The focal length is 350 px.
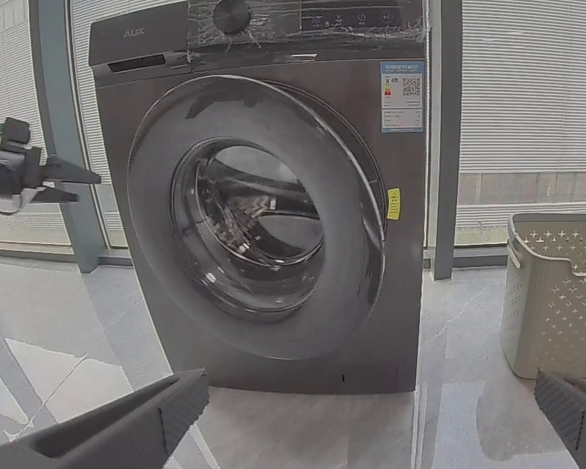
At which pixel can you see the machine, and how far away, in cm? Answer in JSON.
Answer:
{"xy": [266, 192], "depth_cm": 62.5}

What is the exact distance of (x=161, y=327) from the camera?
31.08 inches

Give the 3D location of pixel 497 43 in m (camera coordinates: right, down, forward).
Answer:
(0.626, -0.598, 0.879)

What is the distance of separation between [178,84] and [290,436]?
2.324 ft

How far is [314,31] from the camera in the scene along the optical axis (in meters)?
0.46

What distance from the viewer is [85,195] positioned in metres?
1.44

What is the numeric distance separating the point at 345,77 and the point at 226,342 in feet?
1.91

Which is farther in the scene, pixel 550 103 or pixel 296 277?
pixel 550 103

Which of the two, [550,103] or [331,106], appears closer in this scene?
[331,106]

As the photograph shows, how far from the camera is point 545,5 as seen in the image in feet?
2.58

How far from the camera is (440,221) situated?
107.9 centimetres

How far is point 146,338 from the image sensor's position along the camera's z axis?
1064 millimetres

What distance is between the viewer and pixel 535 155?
1003 millimetres

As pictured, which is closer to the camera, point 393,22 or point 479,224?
point 393,22

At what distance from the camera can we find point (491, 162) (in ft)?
3.44

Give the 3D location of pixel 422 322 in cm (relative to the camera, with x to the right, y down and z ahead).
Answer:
(36.8, 26.4, 97.4)

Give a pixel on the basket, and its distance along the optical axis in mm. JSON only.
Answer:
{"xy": [584, 288], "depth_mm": 555}

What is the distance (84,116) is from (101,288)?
0.70 metres

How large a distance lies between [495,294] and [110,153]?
44.33 inches
